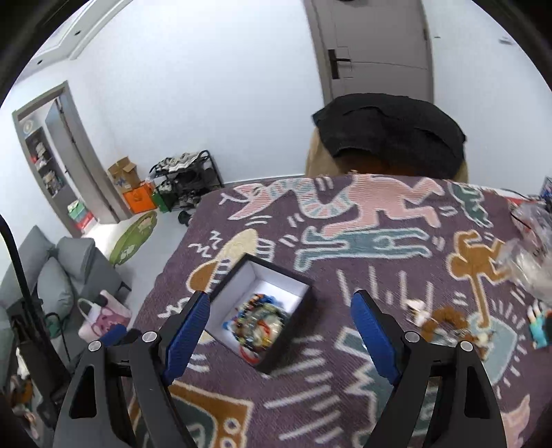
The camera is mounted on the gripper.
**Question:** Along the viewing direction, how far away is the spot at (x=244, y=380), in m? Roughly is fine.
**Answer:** 0.21 meters

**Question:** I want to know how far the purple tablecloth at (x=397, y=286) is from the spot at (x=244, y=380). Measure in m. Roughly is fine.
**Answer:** 0.23 meters

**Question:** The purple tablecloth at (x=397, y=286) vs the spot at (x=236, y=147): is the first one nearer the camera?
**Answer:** yes

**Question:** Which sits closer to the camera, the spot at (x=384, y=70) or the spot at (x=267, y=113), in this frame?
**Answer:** the spot at (x=384, y=70)

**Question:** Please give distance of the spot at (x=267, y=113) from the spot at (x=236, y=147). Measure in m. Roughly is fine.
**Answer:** 0.41 meters

